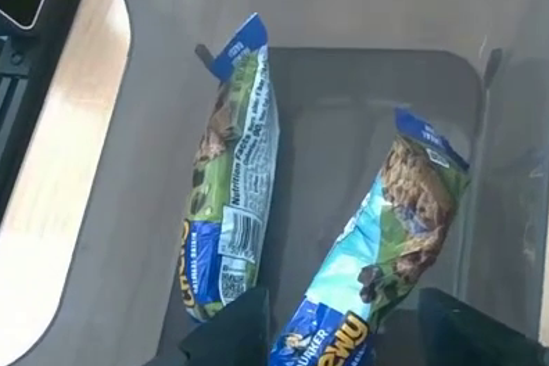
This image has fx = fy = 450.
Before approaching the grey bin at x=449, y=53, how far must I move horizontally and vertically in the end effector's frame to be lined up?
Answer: Right 5.2 cm, then up 6.3 cm
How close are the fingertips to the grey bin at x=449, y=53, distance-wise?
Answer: Approx. 13.8 cm
